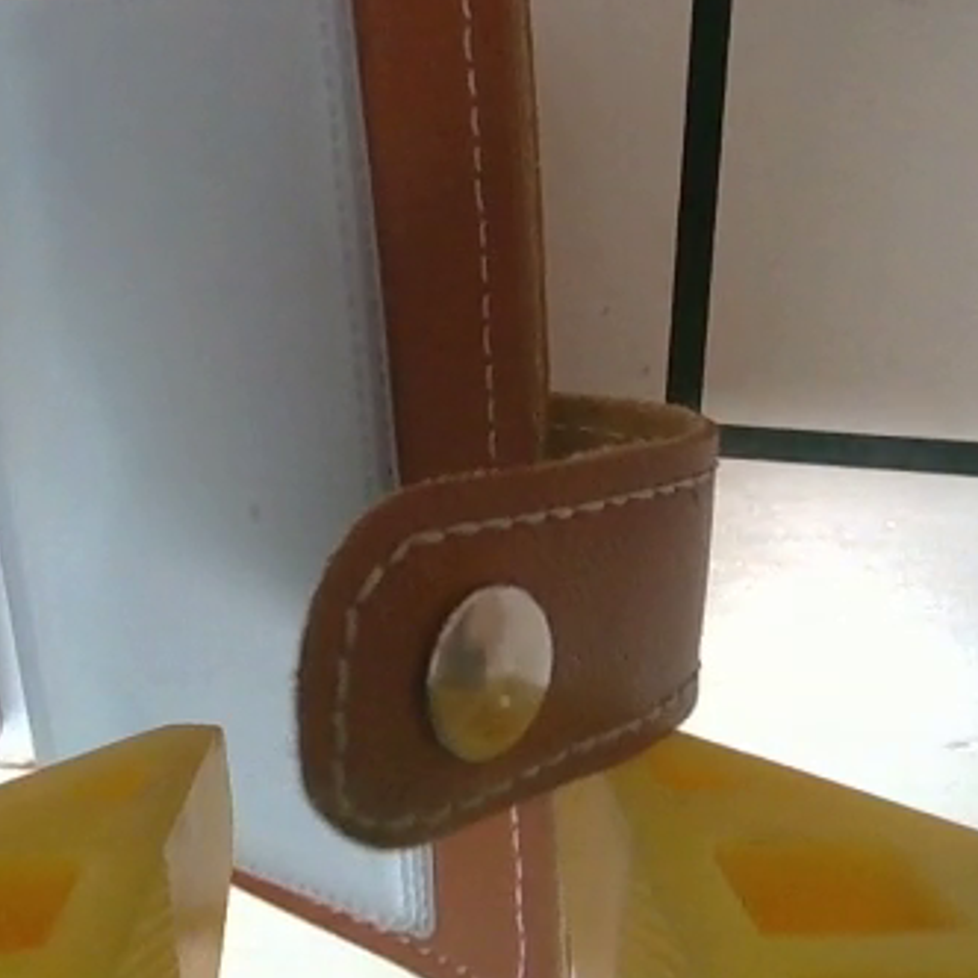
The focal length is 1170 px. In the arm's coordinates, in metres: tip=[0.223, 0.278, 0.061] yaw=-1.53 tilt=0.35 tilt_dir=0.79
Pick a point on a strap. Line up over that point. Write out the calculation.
Strap: at (502, 652)
Where the gripper would land: (489, 550)
Offset right in the picture ≈ 0.011 m
Offset up in the picture ≈ 0.022 m (measured parallel to the ground, though from here the point appears below the landing spot)
Picture right, in the arm's axes = (cos(yaw), sin(yaw)) = (cos(-1.53), sin(-1.53)) = (0.041, -0.999)
Picture up, in the arm's axes = (-sin(yaw), cos(yaw)) = (0.999, 0.041)
Move = offset right × picture right + offset up × picture up = 0.011 × (0.041, -0.999) + 0.022 × (0.999, 0.041) = (0.022, -0.010) m
Goal = tip + move = (0.223, 0.278) + (0.022, -0.010) = (0.245, 0.268) m
Distance to move = √(0.022² + (-0.010)²) = 0.024 m
Already lined up (within 0.02 m)? 0.024 ≥ 0.02, so no
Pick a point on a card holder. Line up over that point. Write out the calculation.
Card holder: at (440, 107)
Where the gripper would land: (489, 550)
Offset right in the picture ≈ 0.002 m
Offset up in the picture ≈ 0.053 m
Picture right, in the arm's axes = (cos(yaw), sin(yaw)) = (cos(-1.53), sin(-1.53)) = (0.041, -0.999)
Picture up, in the arm's axes = (-sin(yaw), cos(yaw)) = (0.999, 0.041)
Move = offset right × picture right + offset up × picture up = 0.002 × (0.041, -0.999) + 0.053 × (0.999, 0.041) = (0.053, 0.000) m
Goal = tip + move = (0.223, 0.278) + (0.053, 0.000) = (0.276, 0.278) m
Distance to move = √(0.053² + 0.000²) = 0.053 m
Already lined up (within 0.02 m)? 0.053 ≥ 0.02, so no
